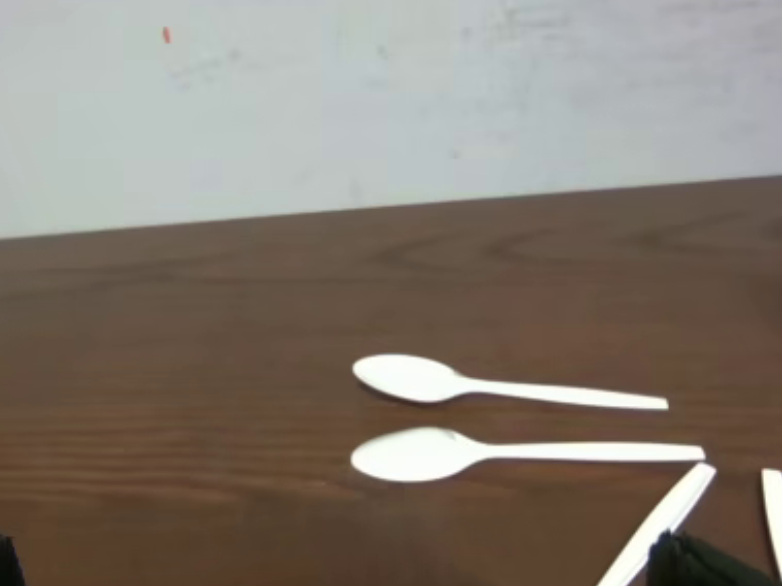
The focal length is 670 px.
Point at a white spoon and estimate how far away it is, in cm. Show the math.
Pixel: (419, 454)
Endpoints: (351, 454), (704, 454)
Size in the image = 704 − 351 = 353 px
Physical size ≈ 17.0 cm
Distance from the camera = focal length × physical size ÷ size in the image = 670 × 17.0 ÷ 353 = 32.3 cm
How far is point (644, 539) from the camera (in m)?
0.284
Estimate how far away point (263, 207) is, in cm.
61.1
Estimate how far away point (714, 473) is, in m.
0.309
